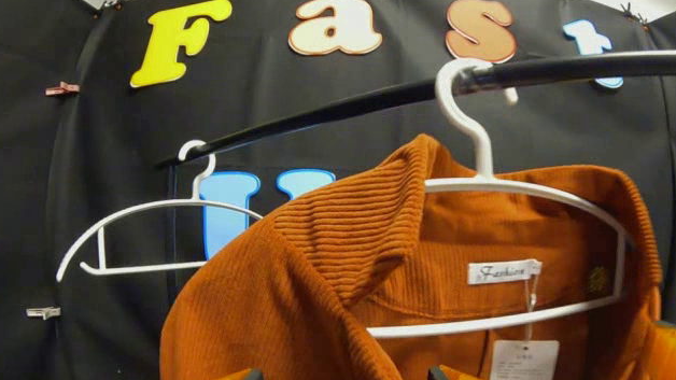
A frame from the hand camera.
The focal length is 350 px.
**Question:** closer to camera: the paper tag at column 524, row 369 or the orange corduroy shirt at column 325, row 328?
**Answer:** Closer: the orange corduroy shirt

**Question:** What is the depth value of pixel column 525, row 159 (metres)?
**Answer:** Pixel column 525, row 159 sits about 0.739 metres away.

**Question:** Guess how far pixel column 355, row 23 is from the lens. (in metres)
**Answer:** It's roughly 0.847 metres from the lens.

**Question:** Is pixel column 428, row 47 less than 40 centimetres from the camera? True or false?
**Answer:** false

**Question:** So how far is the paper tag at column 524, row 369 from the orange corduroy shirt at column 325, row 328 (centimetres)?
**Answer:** It's about 17.0 centimetres.

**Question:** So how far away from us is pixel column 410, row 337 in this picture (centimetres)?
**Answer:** Around 20.2 centimetres.

